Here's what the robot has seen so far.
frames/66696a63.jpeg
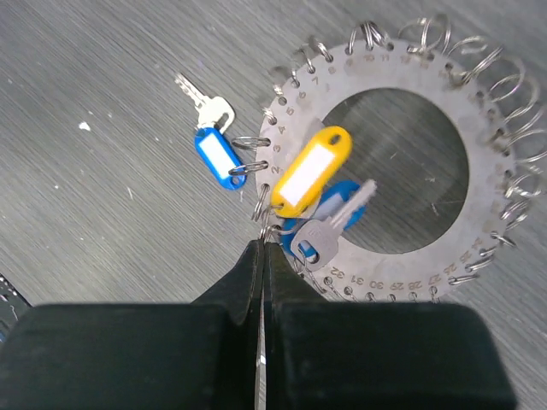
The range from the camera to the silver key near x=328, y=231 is 16.5 cm.
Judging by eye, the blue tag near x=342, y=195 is 17.1 cm from the camera.
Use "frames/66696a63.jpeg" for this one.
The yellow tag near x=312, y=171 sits 14.6 cm from the camera.
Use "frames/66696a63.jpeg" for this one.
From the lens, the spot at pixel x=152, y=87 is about 24.1 cm away.
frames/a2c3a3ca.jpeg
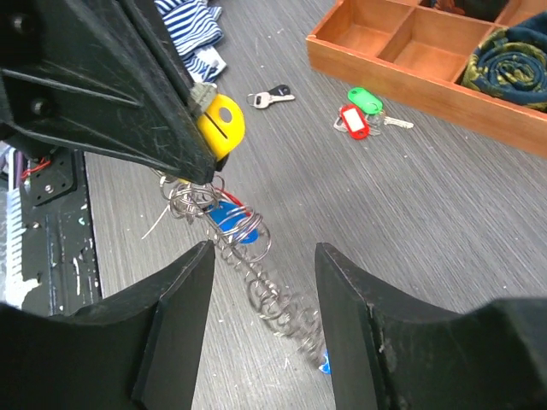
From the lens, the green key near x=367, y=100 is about 39.1 cm away.
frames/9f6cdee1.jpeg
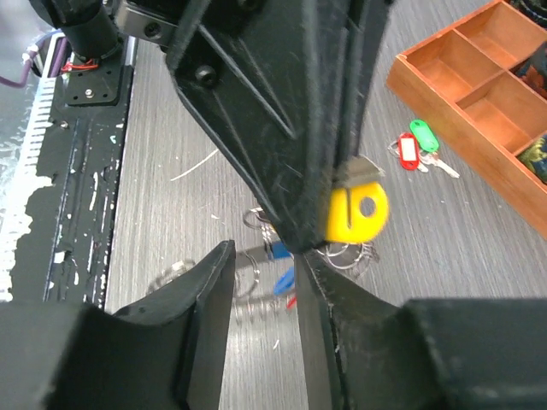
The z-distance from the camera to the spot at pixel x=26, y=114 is 44.2 cm.
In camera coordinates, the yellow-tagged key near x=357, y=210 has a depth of 9.8 cm.
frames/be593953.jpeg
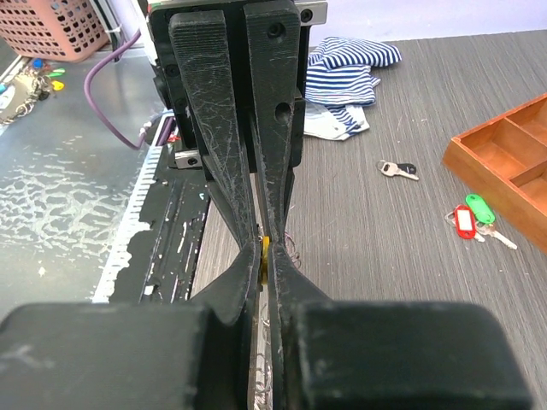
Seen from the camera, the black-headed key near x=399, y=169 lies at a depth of 49.4 cm.
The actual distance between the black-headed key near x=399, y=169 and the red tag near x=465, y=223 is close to 11.7 cm.
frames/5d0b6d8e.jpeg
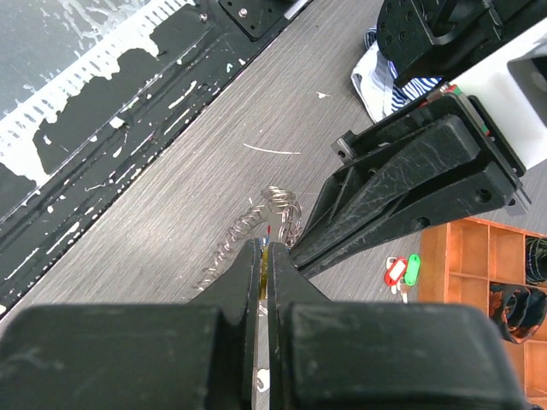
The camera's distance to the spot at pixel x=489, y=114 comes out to 16.2 cm.
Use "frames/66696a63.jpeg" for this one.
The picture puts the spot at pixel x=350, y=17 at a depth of 19.4 cm.
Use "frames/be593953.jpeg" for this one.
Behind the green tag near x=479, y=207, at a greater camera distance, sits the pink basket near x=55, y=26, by 27.2 cm.
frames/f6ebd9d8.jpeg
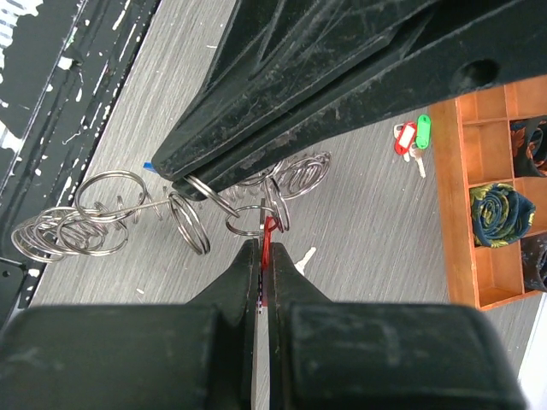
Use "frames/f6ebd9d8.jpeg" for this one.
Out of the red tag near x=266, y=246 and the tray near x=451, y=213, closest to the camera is the red tag.
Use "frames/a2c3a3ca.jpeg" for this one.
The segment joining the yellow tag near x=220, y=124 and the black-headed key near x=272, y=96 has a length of 33.2 cm.
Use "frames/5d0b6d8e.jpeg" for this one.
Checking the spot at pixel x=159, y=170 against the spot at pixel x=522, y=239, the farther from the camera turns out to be the spot at pixel x=522, y=239.
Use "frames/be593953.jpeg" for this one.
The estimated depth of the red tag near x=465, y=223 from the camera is 43.0 cm.
